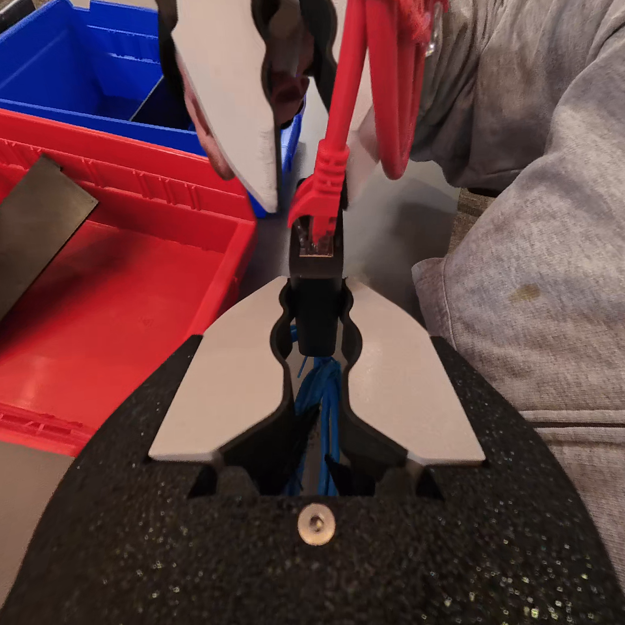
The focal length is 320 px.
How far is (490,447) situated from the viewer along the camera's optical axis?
0.215 feet

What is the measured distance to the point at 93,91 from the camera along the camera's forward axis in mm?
418

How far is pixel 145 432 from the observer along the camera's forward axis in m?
0.068

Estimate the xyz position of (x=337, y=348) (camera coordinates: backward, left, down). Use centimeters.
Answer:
(-29.4, -2.3, 3.3)

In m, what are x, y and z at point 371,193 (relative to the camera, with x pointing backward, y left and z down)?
(-0.395, -0.074, -0.150)

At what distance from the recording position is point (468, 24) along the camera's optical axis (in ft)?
0.761

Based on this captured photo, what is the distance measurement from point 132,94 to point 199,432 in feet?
1.774

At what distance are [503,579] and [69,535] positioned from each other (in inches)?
2.60

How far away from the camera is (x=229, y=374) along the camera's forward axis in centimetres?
8.2

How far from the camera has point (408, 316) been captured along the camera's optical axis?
0.336 ft

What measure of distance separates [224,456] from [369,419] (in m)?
0.031

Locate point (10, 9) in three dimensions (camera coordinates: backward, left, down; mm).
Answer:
(-362, 353, -355)

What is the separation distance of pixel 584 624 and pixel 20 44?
1.769 feet

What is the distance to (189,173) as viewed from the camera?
258mm

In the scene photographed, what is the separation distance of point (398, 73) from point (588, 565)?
0.315 ft

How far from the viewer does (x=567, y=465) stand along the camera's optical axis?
0.136 m

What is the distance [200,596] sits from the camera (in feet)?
0.142

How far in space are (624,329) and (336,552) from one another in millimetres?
159
